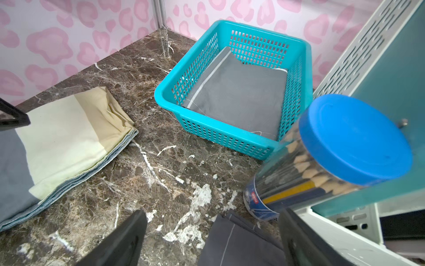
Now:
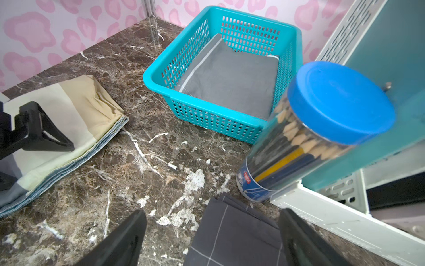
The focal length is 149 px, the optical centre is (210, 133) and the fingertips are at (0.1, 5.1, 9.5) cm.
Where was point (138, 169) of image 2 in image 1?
[146, 183]
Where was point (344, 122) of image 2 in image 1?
[356, 164]
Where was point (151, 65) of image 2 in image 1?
[162, 81]
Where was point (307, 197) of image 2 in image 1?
[317, 223]
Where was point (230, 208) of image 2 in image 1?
[237, 228]
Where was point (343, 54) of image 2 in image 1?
[355, 77]
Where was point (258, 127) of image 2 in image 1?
[267, 147]
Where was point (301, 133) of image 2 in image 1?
[312, 167]
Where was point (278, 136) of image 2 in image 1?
[288, 164]
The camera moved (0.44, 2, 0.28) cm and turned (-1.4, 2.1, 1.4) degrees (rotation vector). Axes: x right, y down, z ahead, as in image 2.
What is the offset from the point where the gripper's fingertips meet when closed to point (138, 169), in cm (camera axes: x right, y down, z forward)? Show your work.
Same point in image 1: (146, 183)
Lens distortion: small, but non-square pixels can throw off triangulation
Estimated depth ≈ 27.2 cm
Right of the camera ≈ -13.2 cm
Down from the camera ≈ 6.2 cm
From the fingertips = (right, down, depth) − fingertips = (-13.2, 6.2, 27.2) − (0.1, 5.1, 9.5) = (-13.3, 1.1, 17.7) cm
Is that point where the fingertips would close? no
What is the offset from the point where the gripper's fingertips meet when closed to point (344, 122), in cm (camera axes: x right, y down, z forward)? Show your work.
Same point in image 1: (356, 164)
Lens distortion: small
With the camera's turn undone = (356, 164) rotated by (1.4, -2.1, -1.4) degrees = (346, 156)
Disparity in y = 156 − 122 = 34 px
Pixels from centre = 156 − 133 = 23 px
Depth = (focal length × move down − pixels from centre × move ahead) / disparity = (149 × 2 − 23 × 0.28) / 34 = (298 − 6.44) / 34 = 291.56 / 34 = 8.6 cm
Right of the camera = (x − centre x) × depth / focal length = (344 − 210) × 8.6 / 149 = 7.7 cm
Down from the camera = (y − centre y) × depth / focal length = (122 − 133) × 8.6 / 149 = -0.6 cm
From the fingertips = (right, down, depth) − fingertips = (7.7, -0.6, 8.6) − (0.1, 5.1, 9.5) = (7.6, -5.7, -0.9) cm
Is that point where the fingertips would close? no
